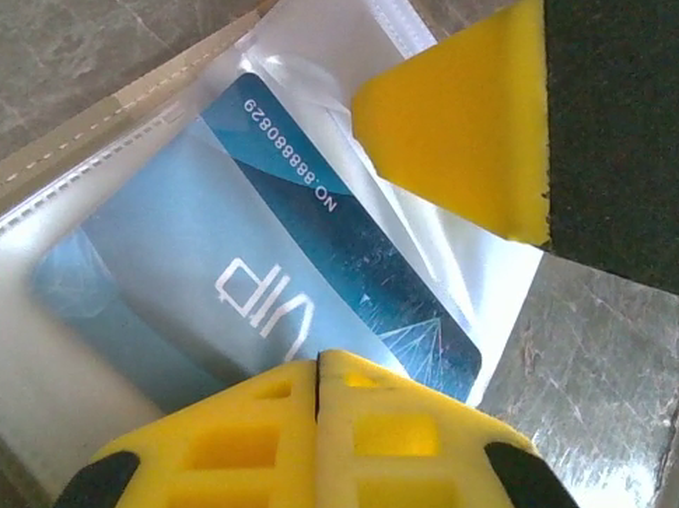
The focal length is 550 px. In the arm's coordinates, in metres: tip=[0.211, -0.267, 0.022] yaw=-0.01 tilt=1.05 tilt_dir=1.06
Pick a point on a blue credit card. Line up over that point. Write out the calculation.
Blue credit card: at (234, 262)
Spot straight below the gripper: (278, 387)
Offset right in the picture ≈ -0.017 m
Offset up in the picture ≈ 0.020 m
Picture right, in the arm's axes = (cos(yaw), sin(yaw)) = (cos(-0.01), sin(-0.01)) = (1.000, -0.010)
Picture up, in the arm's axes = (-sin(yaw), cos(yaw)) = (0.010, 1.000)
Move = offset right * picture right + offset up * picture up = -0.017 * (1.000, -0.010) + 0.020 * (0.010, 1.000) = (-0.017, 0.020) m
Target = tip + move = (0.211, -0.267) + (-0.017, 0.020) = (0.194, -0.247) m
Length of the move = sqrt((-0.017)^2 + 0.020^2) = 0.026 m
Lined up already (within 0.02 m)? 0.026 >= 0.02, so no
